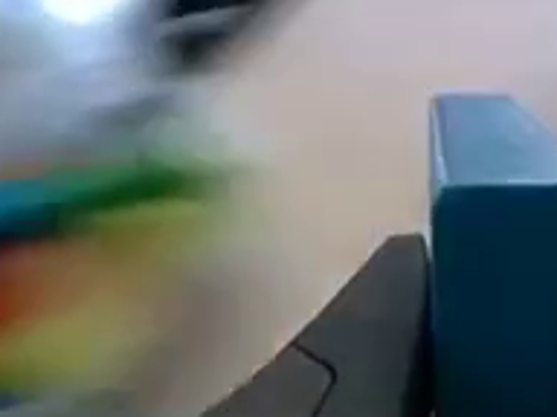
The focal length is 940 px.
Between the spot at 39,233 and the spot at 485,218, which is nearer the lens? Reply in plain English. The spot at 485,218 is closer.
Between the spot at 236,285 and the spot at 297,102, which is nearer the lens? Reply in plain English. The spot at 236,285 is closer.
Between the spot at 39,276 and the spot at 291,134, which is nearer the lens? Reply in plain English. The spot at 39,276 is closer.
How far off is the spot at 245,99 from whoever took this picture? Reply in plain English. The spot at 245,99 sits about 21.6 in away.
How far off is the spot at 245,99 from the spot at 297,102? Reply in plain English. The distance is about 1.3 in.
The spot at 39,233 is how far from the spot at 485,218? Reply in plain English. I'd say 13.0 in.
